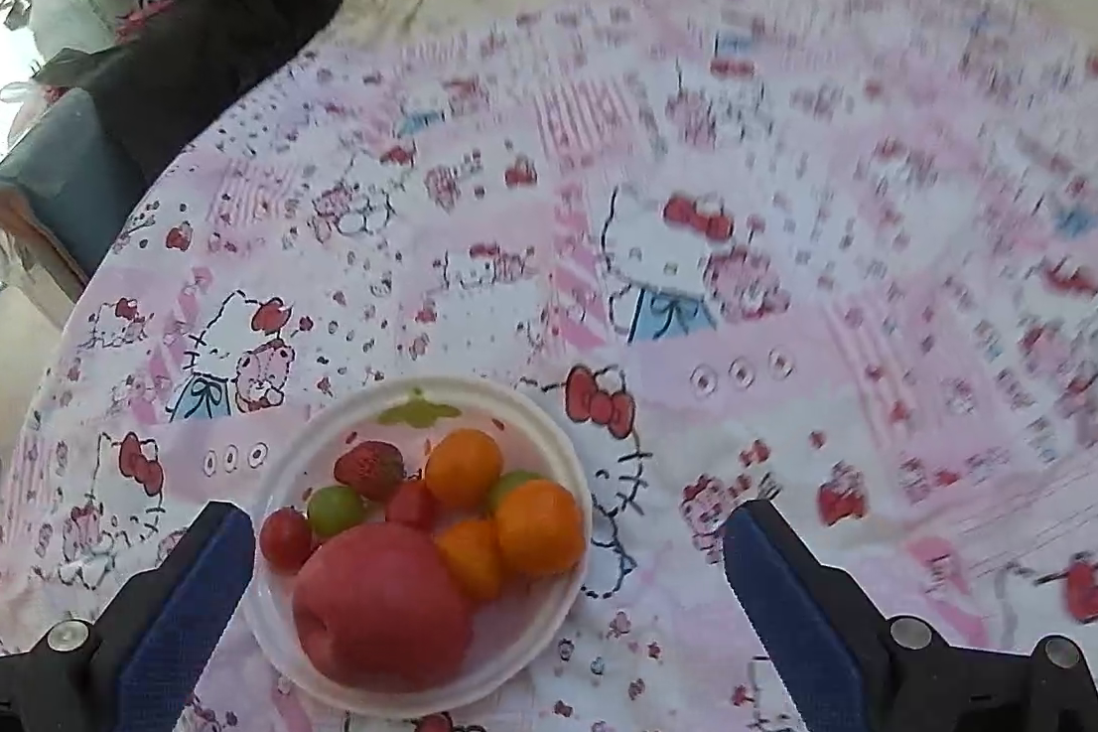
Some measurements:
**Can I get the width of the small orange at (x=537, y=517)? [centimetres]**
around 3.9 centimeters

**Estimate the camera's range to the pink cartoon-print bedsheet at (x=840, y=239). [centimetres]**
around 34.2 centimeters

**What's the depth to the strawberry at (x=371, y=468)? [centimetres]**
around 33.1 centimeters

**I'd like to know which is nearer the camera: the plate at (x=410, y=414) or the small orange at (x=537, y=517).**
the small orange

